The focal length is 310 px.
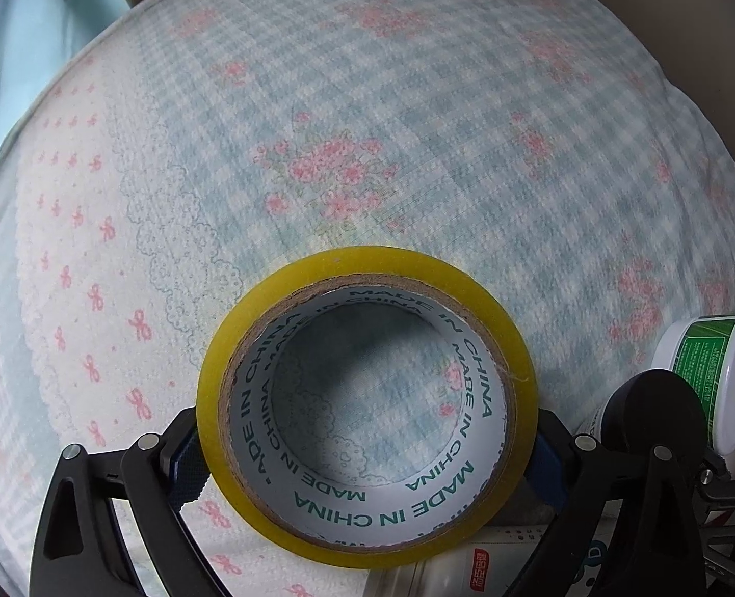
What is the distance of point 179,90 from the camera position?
0.13 meters

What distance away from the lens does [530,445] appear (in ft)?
0.25

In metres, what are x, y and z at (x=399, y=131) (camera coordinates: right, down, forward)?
(0.013, -0.070, 0.118)

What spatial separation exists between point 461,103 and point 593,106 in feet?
0.29

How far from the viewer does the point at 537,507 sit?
0.308 ft

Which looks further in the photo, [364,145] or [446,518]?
[364,145]

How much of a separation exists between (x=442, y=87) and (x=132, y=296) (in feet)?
0.56

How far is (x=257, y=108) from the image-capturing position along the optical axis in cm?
12.3

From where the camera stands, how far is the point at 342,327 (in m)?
0.11

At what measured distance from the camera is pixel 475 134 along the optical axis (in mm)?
117

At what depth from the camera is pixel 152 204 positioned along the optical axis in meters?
0.12

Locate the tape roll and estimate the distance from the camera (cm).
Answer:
(368, 407), 10.2 cm

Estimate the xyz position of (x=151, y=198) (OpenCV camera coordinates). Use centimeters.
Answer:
(-10.3, -4.7, 11.8)

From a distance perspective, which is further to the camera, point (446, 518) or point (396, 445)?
point (396, 445)

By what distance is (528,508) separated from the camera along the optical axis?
0.09 meters

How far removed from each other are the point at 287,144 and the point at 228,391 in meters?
0.10

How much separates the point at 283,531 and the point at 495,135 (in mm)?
169
